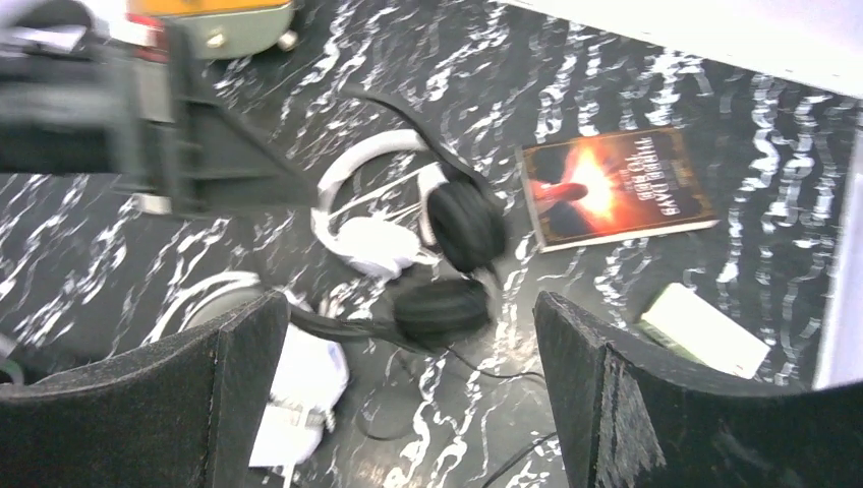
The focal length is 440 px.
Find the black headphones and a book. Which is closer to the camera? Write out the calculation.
Black headphones: pixel (442, 314), depth ≈ 27.0 cm
Book: pixel (613, 190), depth ≈ 54.4 cm
Compare the depths: 27.0 < 54.4
Closer to the camera: black headphones
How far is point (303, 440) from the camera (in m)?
0.414
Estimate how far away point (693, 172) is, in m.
0.553
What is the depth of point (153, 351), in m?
0.091
